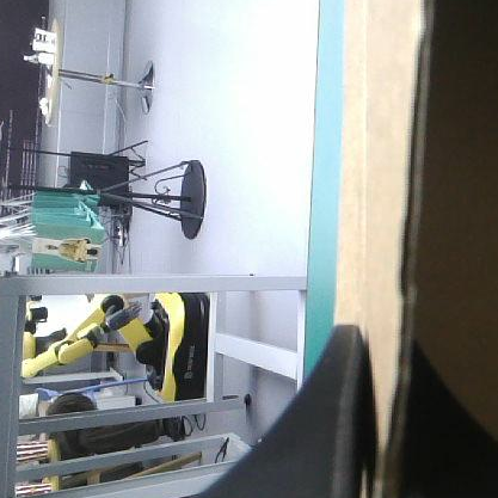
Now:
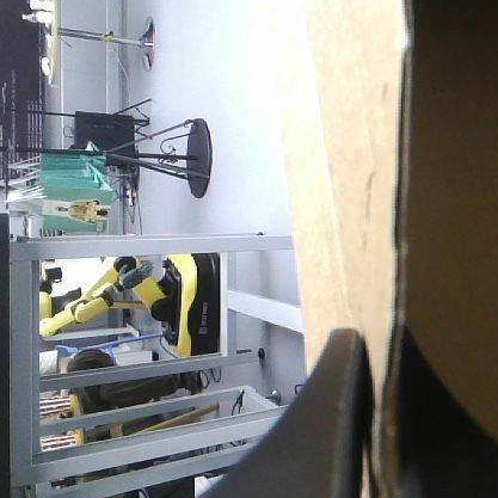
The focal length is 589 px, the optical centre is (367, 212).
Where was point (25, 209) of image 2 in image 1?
[15, 244]
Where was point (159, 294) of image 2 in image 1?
[145, 336]
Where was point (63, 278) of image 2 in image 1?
[49, 318]
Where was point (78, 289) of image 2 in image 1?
[62, 330]
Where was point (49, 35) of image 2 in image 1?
[50, 76]
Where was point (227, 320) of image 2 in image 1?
[214, 364]
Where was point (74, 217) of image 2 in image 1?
[64, 256]
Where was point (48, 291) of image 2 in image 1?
[32, 332]
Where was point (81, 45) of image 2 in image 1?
[81, 87]
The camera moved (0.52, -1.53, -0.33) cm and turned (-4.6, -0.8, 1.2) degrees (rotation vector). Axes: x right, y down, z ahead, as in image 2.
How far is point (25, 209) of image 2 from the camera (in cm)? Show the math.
Match in image 1: (15, 244)
Lens distortion: small
Without the rotation = (15, 244) rotated by (4.6, 0.8, -1.2) degrees = (27, 204)
Disparity in y = 204 - 209 = -5 px, too small to triangulate
Depth ~ 335.7 cm
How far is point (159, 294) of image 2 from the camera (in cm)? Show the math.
Match in image 1: (145, 336)
Lens distortion: small
Without the rotation = (145, 336) rotated by (4.6, 0.8, -1.2) degrees = (159, 291)
Disparity in y = 291 - 294 = -3 px, too small to triangulate
Depth ~ 342.4 cm
